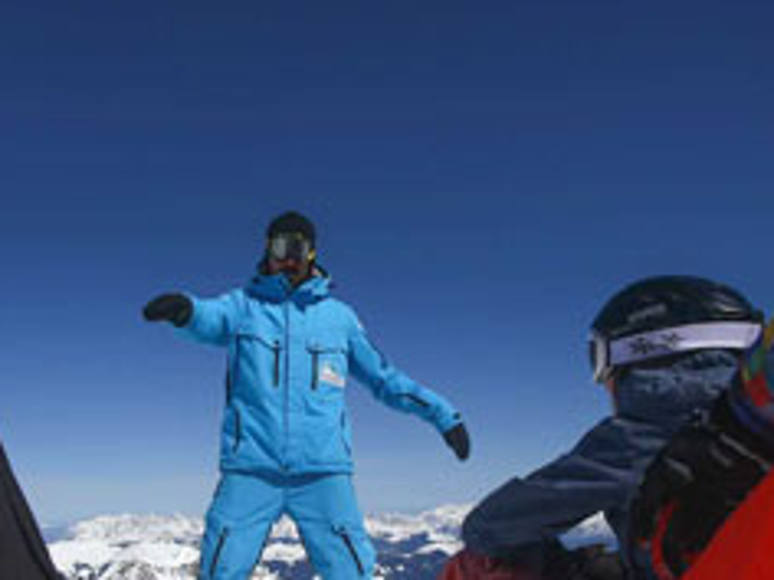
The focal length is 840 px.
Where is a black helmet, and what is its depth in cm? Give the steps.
Position in the image: (670, 322)
Edge pixels: (591, 335), (755, 309)
Size in the image = sqrt((755 - 591)^2 + (335 - 309)^2) = 166 px
Actual size: about 26.2 cm
Depth = focal length * actual size / size in the image = 840 * 26.2 / 166 = 132.6 cm
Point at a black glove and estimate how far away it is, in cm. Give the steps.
Position in the image: (696, 486)
Edge pixels: (651, 561), (742, 424)
Size in the image = sqrt((742 - 651)^2 + (561 - 424)^2) = 164 px
Actual size: about 16.2 cm
Depth = focal length * actual size / size in the image = 840 * 16.2 / 164 = 83.0 cm
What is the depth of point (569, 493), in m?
1.31
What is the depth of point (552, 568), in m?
1.44
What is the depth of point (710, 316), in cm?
128.7
